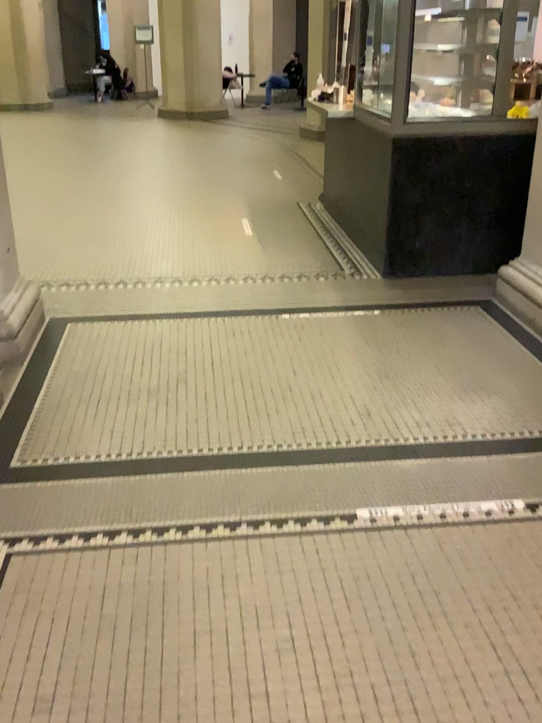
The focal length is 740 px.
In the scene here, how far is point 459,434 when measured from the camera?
120 inches

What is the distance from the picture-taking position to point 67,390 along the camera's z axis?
3443 millimetres

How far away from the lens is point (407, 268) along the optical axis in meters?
4.95

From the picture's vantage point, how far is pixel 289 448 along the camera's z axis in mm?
2962

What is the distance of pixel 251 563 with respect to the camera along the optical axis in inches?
92.0

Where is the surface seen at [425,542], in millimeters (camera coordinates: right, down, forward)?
(498, 585, 2428)

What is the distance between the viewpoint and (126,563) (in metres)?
2.33

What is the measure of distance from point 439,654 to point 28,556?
1.27 m

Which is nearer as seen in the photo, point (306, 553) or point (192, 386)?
point (306, 553)

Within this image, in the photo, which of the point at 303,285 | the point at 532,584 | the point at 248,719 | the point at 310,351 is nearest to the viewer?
the point at 248,719

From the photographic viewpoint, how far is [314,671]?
1936 millimetres

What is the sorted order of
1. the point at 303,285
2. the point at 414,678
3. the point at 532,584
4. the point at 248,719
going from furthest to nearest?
the point at 303,285, the point at 532,584, the point at 414,678, the point at 248,719

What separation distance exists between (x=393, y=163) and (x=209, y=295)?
148 centimetres

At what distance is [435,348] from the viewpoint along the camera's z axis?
3920mm

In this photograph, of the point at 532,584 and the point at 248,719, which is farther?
the point at 532,584

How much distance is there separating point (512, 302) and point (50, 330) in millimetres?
2714

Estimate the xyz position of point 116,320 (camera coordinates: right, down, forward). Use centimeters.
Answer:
(-89, -24, 424)

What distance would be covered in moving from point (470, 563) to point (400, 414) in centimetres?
99

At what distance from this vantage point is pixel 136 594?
7.20 feet

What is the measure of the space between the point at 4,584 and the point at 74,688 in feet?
1.59

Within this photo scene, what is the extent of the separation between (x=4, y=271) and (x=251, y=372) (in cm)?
141

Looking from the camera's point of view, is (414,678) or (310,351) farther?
(310,351)

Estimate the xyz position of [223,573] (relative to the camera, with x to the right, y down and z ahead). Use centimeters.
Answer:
(-15, 65, 229)
